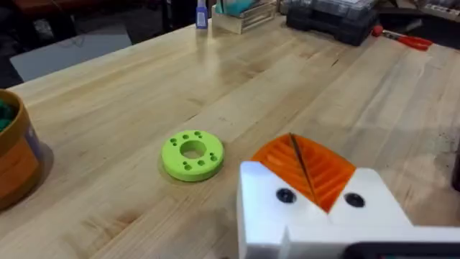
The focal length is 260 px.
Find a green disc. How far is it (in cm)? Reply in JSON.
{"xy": [192, 150], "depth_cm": 39.9}
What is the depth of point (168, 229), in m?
0.31
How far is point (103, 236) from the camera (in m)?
0.30
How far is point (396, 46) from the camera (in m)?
0.75
